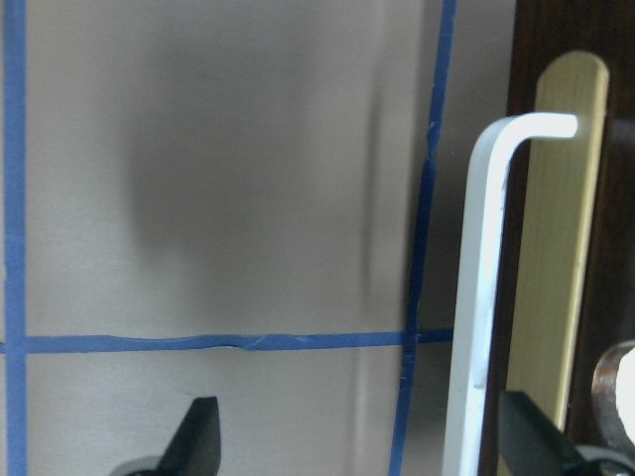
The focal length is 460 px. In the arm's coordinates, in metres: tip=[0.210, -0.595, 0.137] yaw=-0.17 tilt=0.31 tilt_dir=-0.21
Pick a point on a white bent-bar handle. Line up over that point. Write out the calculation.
White bent-bar handle: at (481, 297)
Spot straight below the gripper: (273, 304)
Gap right in the picture ≈ 0.051 m
Gap up in the picture ≈ 0.033 m
Picture right, in the arm's axes = (cos(yaw), sin(yaw)) = (cos(-0.17), sin(-0.17)) = (0.986, -0.169)
Picture up, in the arm's axes = (-sin(yaw), cos(yaw)) = (0.169, 0.986)
Move = gap right × picture right + gap up × picture up = 0.051 × (0.986, -0.169) + 0.033 × (0.169, 0.986) = (0.056, 0.024) m
Goal = tip + move = (0.210, -0.595) + (0.056, 0.024) = (0.266, -0.571) m
Length of the move = √(0.056² + 0.024²) = 0.061 m
Already lined up (within 0.02 m)? 0.061 ≥ 0.02, so no
